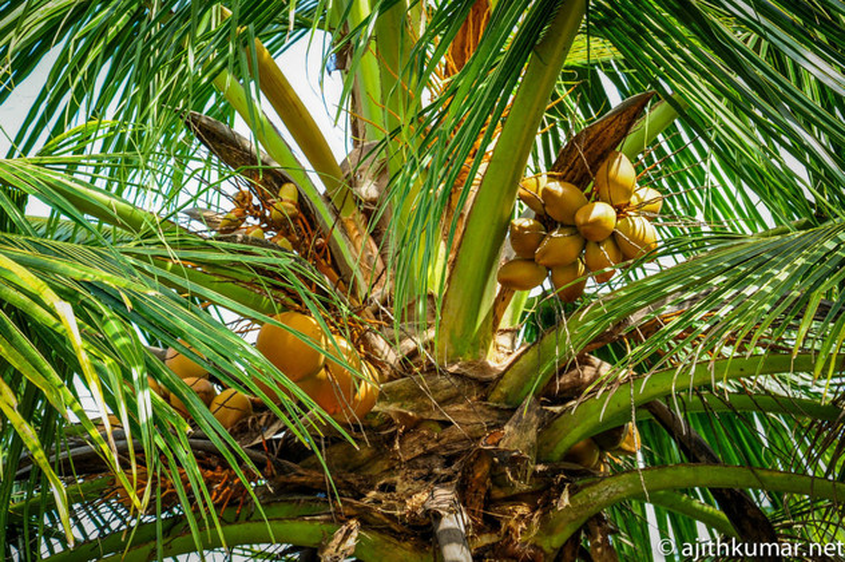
Between the coconut bunch at pixel (296, 368) and the yellow coconut at pixel (342, 386), the distance is 0.18 m.
Depth-wise, of the spot at pixel (293, 155) and the yellow coconut at pixel (342, 386), the nearer is the yellow coconut at pixel (342, 386).
The distance between the lens and the spot at pixel (268, 218) is 3.91 m.
From the spot at pixel (293, 155) to the spot at pixel (268, 218) it is 0.34 m.
